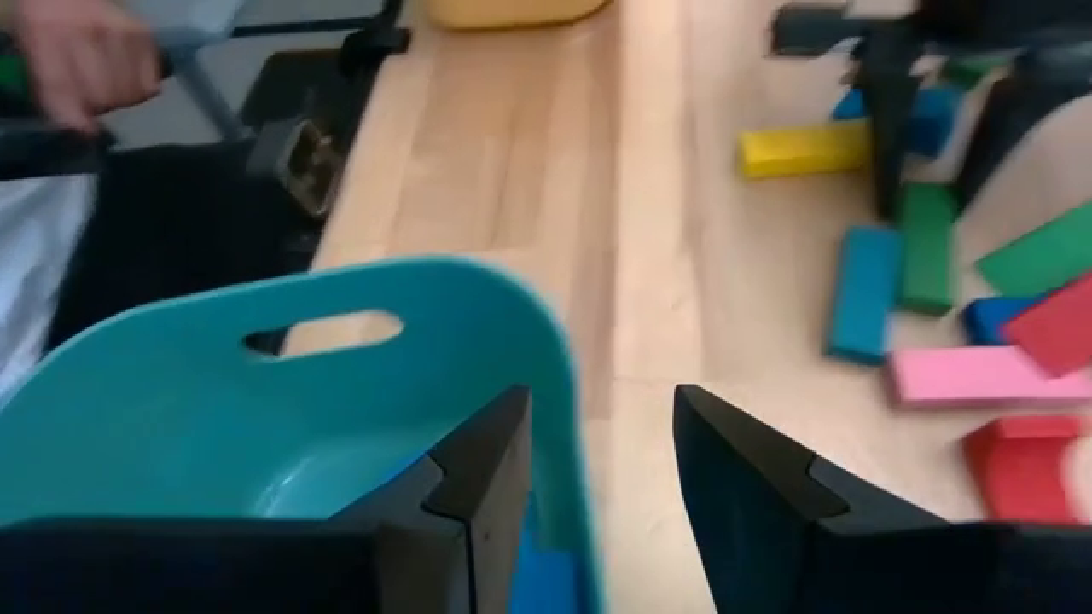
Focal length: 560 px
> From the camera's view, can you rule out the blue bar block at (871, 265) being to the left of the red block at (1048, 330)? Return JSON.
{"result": "no"}
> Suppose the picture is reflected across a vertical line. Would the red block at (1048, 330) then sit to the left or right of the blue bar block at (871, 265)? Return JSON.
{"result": "left"}
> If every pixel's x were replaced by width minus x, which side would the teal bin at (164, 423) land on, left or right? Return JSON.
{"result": "right"}
